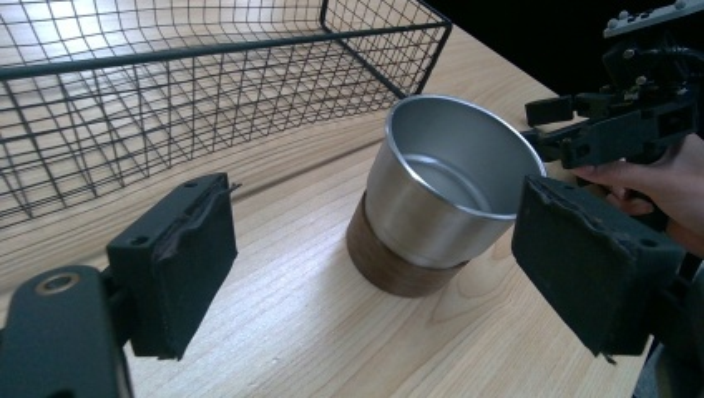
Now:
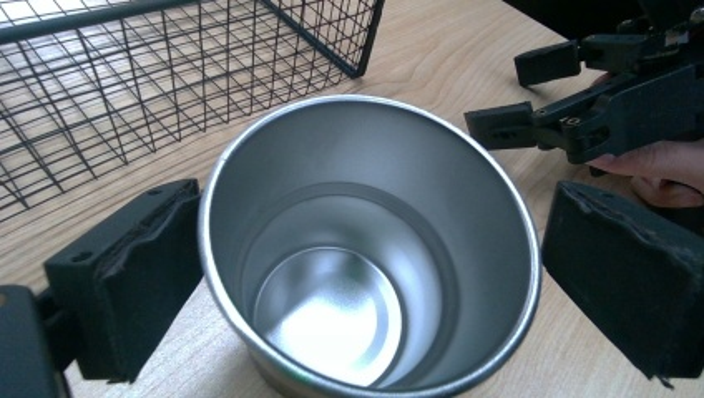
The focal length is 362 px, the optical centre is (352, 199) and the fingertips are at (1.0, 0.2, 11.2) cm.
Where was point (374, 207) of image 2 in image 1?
[441, 176]
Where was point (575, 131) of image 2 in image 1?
[568, 146]
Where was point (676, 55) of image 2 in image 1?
[631, 105]
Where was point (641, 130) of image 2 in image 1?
[610, 149]
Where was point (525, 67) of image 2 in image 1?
[532, 111]
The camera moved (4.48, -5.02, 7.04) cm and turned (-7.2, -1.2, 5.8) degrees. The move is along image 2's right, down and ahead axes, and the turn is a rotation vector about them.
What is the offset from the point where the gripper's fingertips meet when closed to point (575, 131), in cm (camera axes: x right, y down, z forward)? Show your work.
Same point in image 1: (568, 146)
Lens distortion: small
Without the rotation = (568, 146) rotated by (7.2, 1.2, -5.8) degrees = (576, 74)
Parallax in y = 74 − 131 = -57 px
Pixels from centre = 74 − 199 = -125 px
Depth = (focal length × move down − pixels from centre × move ahead) ÷ parallax = (362 × (-5.02) − (-125) × 7.04) ÷ (-57) = (-1817.24 − (-880)) ÷ (-57) = -937.24 ÷ (-57) = 16.4 cm
Right of the camera = (x − centre x) × depth ÷ focal length = (575 − 352) × 16.4 ÷ 362 = 10.1 cm
Down from the camera = (y − centre y) × depth ÷ focal length = (131 − 199) × 16.4 ÷ 362 = -3.1 cm
From the fingertips = (right, down, depth) − fingertips = (10.1, -3.1, 16.4) − (1.0, 0.2, 11.2) = (9.1, -3.3, 5.2) cm
Would closing now pinch that exact spot? no
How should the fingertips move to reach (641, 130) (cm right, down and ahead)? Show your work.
Same point in image 1: (610, 149)
Lens distortion: small
Without the rotation = (610, 149) rotated by (7.2, 1.2, -5.8) degrees = (621, 73)
Parallax in y = 73 − 130 = -57 px
Pixels from centre = 73 − 199 = -126 px
Depth = (focal length × move down − pixels from centre × move ahead) ÷ parallax = (362 × (-5.02) − (-126) × 7.04) ÷ (-57) = (-1817.24 − (-887.04)) ÷ (-57) = -930.2 ÷ (-57) = 16.3 cm
Right of the camera ≈ 13.2 cm
Down from the camera ≈ -3.2 cm
From the fingertips = (right, down, depth) − fingertips = (13.2, -3.2, 16.3) − (1.0, 0.2, 11.2) = (12.2, -3.4, 5.1) cm
Would closing now pinch that exact spot? no
